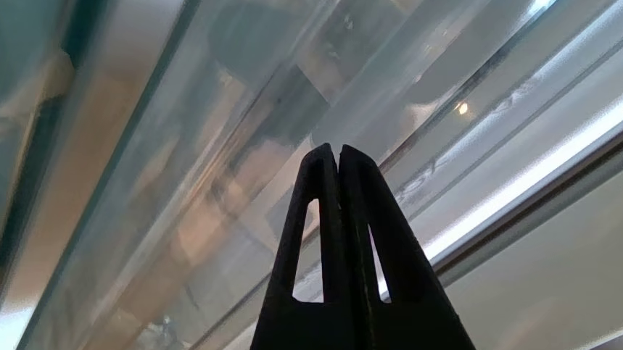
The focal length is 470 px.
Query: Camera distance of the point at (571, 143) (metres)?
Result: Roughly 0.18 m.
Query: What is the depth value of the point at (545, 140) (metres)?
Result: About 0.18 m.
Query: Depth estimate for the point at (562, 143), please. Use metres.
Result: The point at (562, 143) sits about 0.18 m away.
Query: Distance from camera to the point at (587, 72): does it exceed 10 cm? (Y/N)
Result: Y
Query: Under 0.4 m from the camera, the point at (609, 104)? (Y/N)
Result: Y
